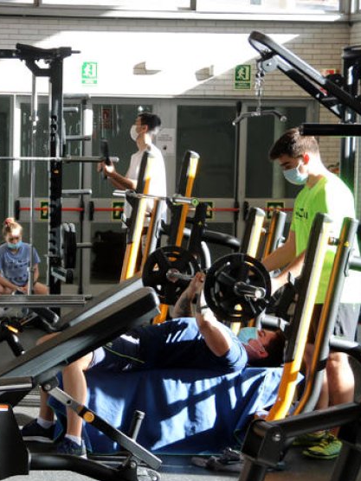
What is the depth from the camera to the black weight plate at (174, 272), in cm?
525.8
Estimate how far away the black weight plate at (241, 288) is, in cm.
463.3
